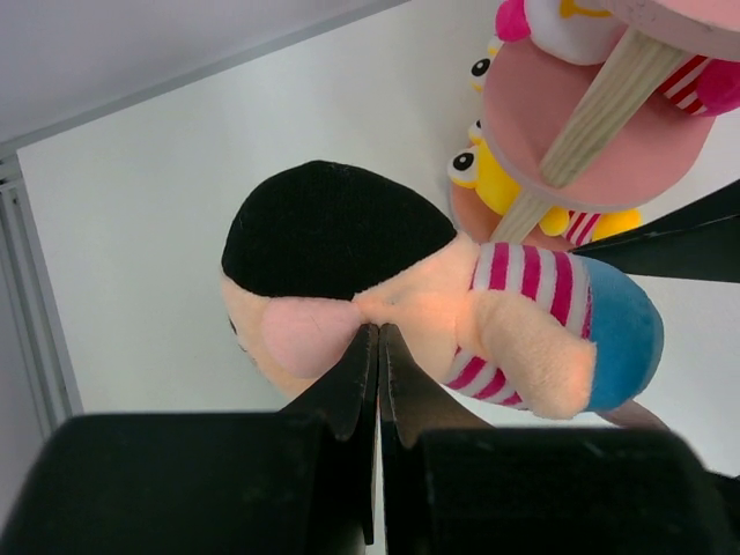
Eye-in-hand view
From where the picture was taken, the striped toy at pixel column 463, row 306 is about 16 cm away.
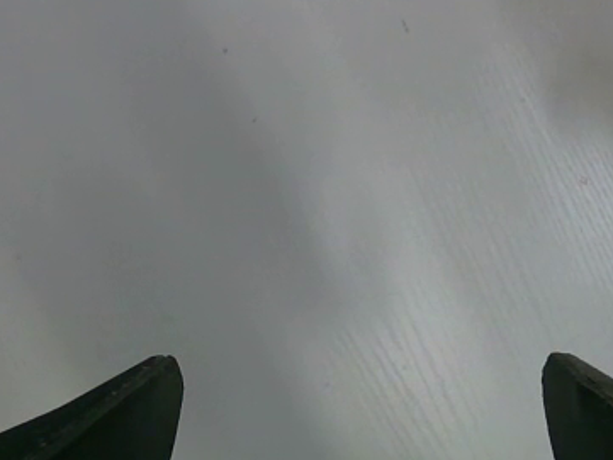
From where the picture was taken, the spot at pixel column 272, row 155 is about 32 cm away.
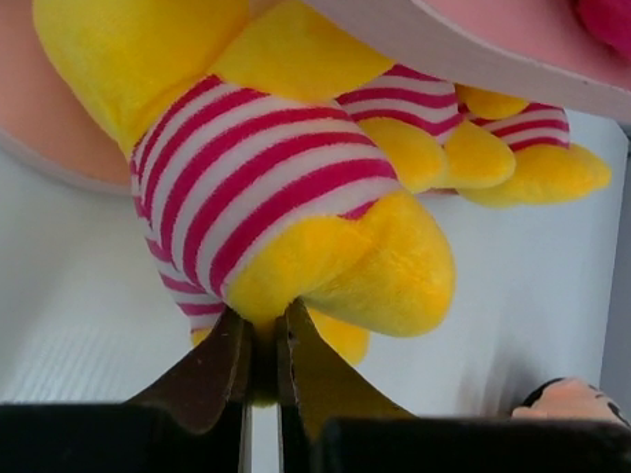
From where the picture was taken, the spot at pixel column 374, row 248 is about 13 cm away.
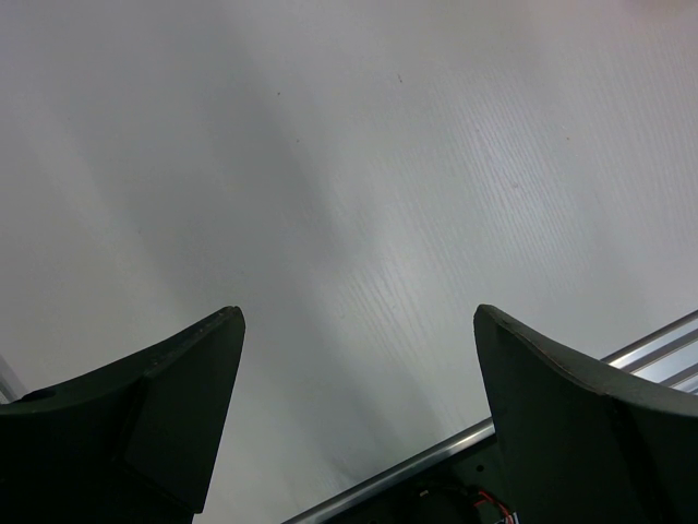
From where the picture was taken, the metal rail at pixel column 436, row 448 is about 35 cm away.
